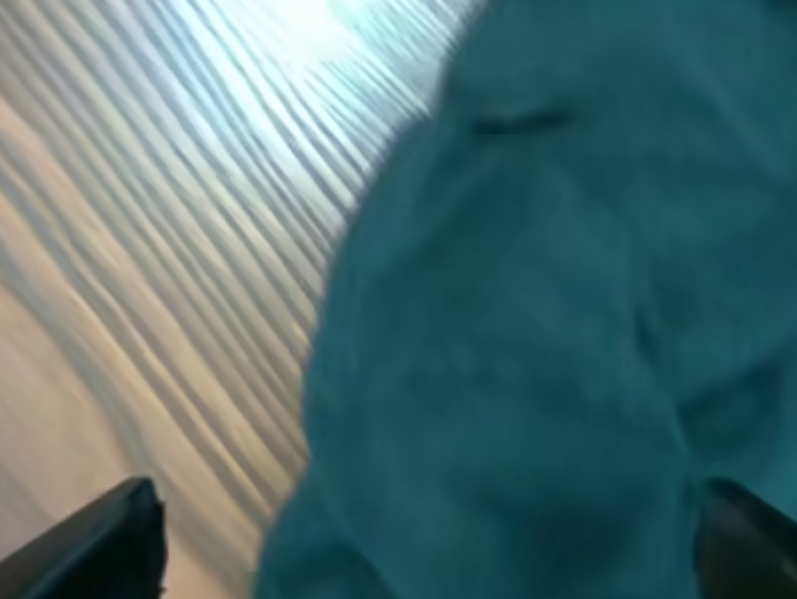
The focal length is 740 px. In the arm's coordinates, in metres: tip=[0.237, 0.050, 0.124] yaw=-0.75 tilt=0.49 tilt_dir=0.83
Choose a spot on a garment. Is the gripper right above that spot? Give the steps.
Garment: at (757, 240)
Where the gripper would land: (432, 375)
Gap right in the picture ≈ 0.102 m
Gap up in the picture ≈ 0.044 m
Picture right, in the arm's axes = (cos(yaw), sin(yaw)) = (cos(-0.75), sin(-0.75)) = (0.732, -0.682)
Picture up, in the arm's axes = (-sin(yaw), cos(yaw)) = (0.682, 0.732)
Move = gap right × picture right + gap up × picture up = 0.102 × (0.732, -0.682) + 0.044 × (0.682, 0.732) = (0.105, -0.037) m
New position = tip + move = (0.237, 0.050) + (0.105, -0.037) = (0.342, 0.013) m
Distance to move = √(0.105² + (-0.037)²) = 0.111 m
Lined up (within 0.02 m)? 0.111 ≥ 0.02, so no
